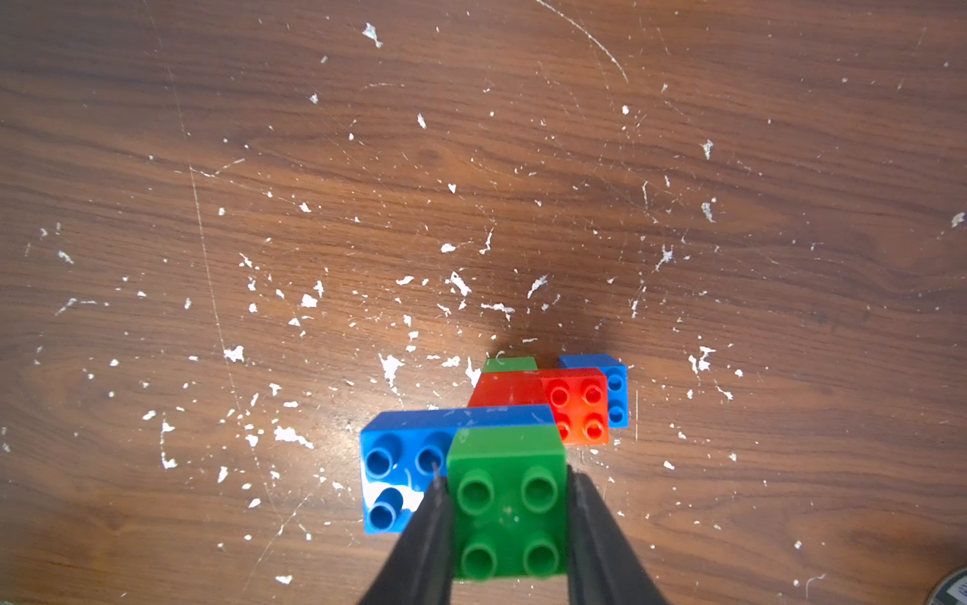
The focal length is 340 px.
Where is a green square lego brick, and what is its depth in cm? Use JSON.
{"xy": [505, 463], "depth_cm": 8.7}
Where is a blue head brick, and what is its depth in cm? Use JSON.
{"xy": [404, 442], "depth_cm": 10.8}
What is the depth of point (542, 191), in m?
0.219
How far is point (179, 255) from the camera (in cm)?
22.6
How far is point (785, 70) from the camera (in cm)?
21.4
